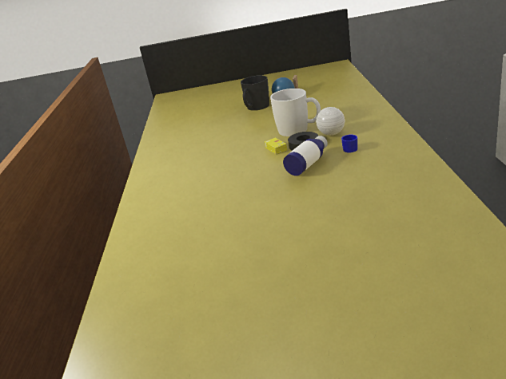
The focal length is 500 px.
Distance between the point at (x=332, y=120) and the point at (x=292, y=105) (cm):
10 centimeters
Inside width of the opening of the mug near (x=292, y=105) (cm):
8 centimeters
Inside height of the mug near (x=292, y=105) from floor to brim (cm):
9 centimeters
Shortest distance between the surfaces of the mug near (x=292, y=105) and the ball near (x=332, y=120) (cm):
1 centimeter
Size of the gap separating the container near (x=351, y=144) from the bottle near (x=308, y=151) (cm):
3 centimeters
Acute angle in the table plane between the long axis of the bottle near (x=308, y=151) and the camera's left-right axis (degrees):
53°
